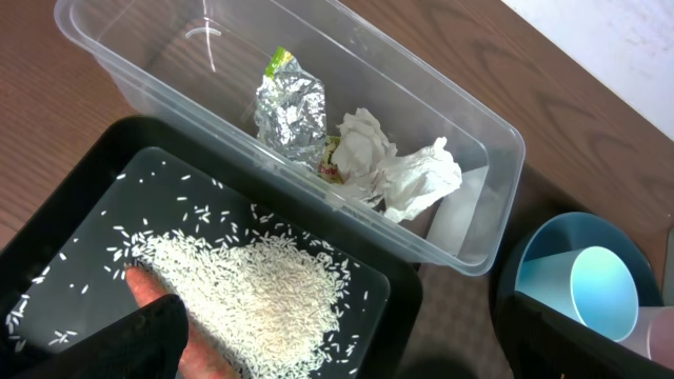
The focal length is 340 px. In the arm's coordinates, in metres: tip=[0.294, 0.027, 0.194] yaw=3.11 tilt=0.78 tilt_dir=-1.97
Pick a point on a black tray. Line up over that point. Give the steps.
Black tray: at (90, 194)
Spot straight below the gripper: (254, 290)
Offset right in the picture ≈ -0.123 m
Offset up in the picture ≈ 0.066 m
Picture right, in the arm's axes = (cos(yaw), sin(yaw)) = (cos(3.11), sin(3.11)) = (-1.000, 0.032)
Picture up, in the arm's axes = (-sin(yaw), cos(yaw)) = (-0.032, -1.000)
Move = offset right × picture right + offset up × picture up = -0.123 × (-1.000, 0.032) + 0.066 × (-0.032, -1.000) = (0.121, -0.070) m
New position = tip + move = (0.294, 0.027) + (0.121, -0.070) = (0.415, -0.043) m
Distance to move = √(0.121² + (-0.070)²) = 0.140 m
Lined up before moving (within 0.02 m)? 0.140 ≥ 0.02, so no
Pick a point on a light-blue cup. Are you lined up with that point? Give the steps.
Light-blue cup: at (593, 270)
Spot straight below the gripper: (254, 290)
Offset right in the picture ≈ 0.287 m
Offset up in the picture ≈ 0.020 m
Picture right, in the arm's axes = (cos(yaw), sin(yaw)) = (cos(3.11), sin(3.11)) = (-1.000, 0.032)
Picture up, in the arm's axes = (-sin(yaw), cos(yaw)) = (-0.032, -1.000)
Move = offset right × picture right + offset up × picture up = 0.287 × (-1.000, 0.032) + 0.020 × (-0.032, -1.000) = (-0.288, -0.011) m
New position = tip + move = (0.294, 0.027) + (-0.288, -0.011) = (0.006, 0.016) m
Distance to move = √((-0.288)² + (-0.011)²) = 0.288 m
Lined up (within 0.02 m)? 0.288 ≥ 0.02, so no
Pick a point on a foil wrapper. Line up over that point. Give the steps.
Foil wrapper: at (291, 91)
Spot straight below the gripper: (254, 290)
Offset right in the picture ≈ 0.013 m
Offset up in the picture ≈ 0.160 m
Picture right, in the arm's axes = (cos(yaw), sin(yaw)) = (cos(3.11), sin(3.11)) = (-1.000, 0.032)
Picture up, in the arm's axes = (-sin(yaw), cos(yaw)) = (-0.032, -1.000)
Move = offset right × picture right + offset up × picture up = 0.013 × (-1.000, 0.032) + 0.160 × (-0.032, -1.000) = (-0.018, -0.160) m
New position = tip + move = (0.294, 0.027) + (-0.018, -0.160) = (0.276, -0.133) m
Distance to move = √((-0.018)² + (-0.160)²) = 0.161 m
Lined up before moving (within 0.02 m)? 0.161 ≥ 0.02, so no
